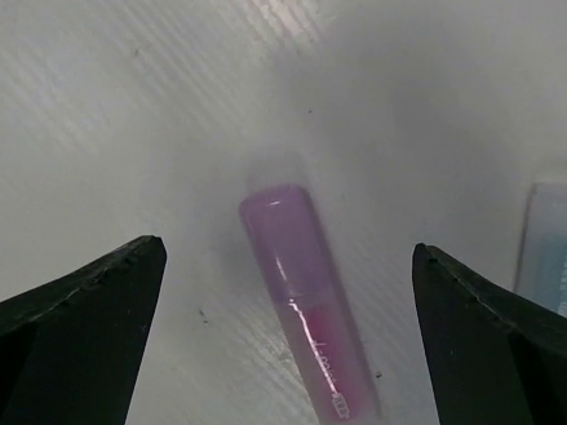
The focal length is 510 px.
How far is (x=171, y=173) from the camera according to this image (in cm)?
19.5

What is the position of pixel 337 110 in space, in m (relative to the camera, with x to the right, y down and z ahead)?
(0.020, -0.037, 0.184)

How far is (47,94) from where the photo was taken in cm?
19.0

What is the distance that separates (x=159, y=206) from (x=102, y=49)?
61 mm

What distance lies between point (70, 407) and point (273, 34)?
0.134m

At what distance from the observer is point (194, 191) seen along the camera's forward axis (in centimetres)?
19.6

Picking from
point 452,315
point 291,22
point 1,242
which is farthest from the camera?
point 1,242

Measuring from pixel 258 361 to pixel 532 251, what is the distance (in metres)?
0.118

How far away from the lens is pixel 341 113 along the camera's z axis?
7.25 inches

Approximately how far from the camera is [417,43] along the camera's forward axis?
0.176m

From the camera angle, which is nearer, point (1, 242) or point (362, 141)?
point (362, 141)

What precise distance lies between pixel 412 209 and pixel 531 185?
4.5 cm

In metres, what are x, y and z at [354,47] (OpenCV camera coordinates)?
(0.025, -0.059, 0.178)

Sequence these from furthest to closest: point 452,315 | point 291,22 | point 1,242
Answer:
1. point 1,242
2. point 291,22
3. point 452,315

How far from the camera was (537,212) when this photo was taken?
0.185 m

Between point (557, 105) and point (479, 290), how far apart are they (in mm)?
110

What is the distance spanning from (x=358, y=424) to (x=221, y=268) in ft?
0.294

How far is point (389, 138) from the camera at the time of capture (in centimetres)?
18.5

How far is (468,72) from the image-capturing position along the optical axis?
0.177 meters

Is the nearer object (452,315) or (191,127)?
(452,315)

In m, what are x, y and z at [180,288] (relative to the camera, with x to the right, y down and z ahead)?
(-0.042, 0.031, 0.208)

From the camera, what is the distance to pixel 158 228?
7.94 inches

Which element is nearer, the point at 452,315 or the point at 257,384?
the point at 452,315
